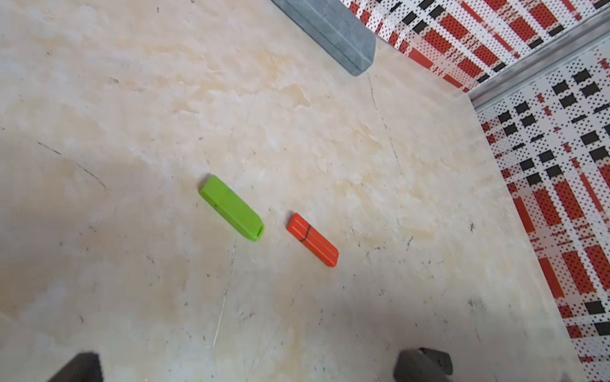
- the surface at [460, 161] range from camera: 63.0 centimeters.
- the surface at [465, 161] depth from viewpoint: 63.9 centimeters.
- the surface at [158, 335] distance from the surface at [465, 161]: 57.4 centimeters.
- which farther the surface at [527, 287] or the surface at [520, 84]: The surface at [520, 84].
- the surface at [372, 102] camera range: 50.4 centimeters.
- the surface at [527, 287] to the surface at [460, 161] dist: 20.1 centimeters.
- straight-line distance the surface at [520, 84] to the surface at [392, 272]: 62.4 centimeters.
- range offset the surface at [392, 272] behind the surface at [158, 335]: 18.3 centimeters.
